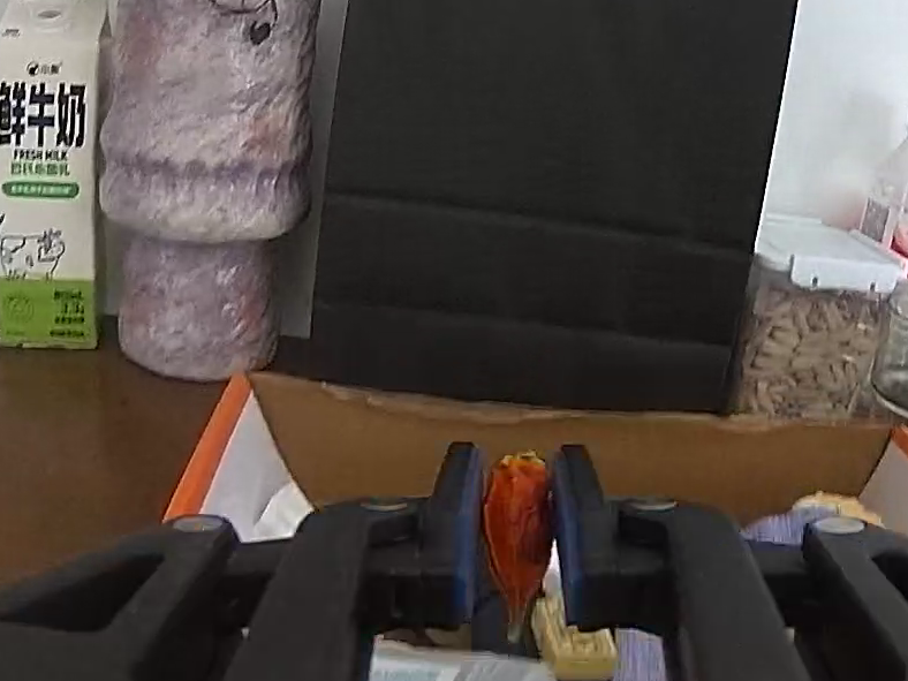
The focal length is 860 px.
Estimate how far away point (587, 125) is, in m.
0.484
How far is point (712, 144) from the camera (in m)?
0.484
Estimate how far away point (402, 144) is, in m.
0.479
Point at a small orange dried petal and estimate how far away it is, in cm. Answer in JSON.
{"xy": [519, 526], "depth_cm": 12.9}
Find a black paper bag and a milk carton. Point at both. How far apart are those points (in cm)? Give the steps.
Black paper bag: at (557, 163), depth: about 48.9 cm
Milk carton: at (46, 174), depth: about 47.7 cm
Gap across the image: about 31.5 cm
Depth gap = 48.9 - 47.7 = 1.2 cm
Total distance = sqrt(gap across the image^2 + depth gap^2) = sqrt(31.5^2 + 1.2^2) = 31.5 cm
